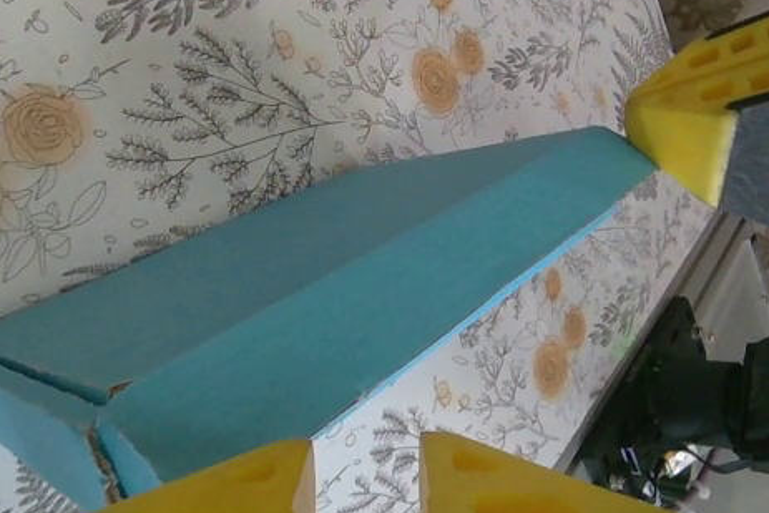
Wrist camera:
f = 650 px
In this picture, how far from the camera is the paper box at x=233, y=342? Give it in cm. A rough figure will do.
13 centimeters
Which way is the paper box at x=233, y=342 from the fingertips, left or right, and how far? Give it in cm. A rough figure will do.
left by 3 centimeters
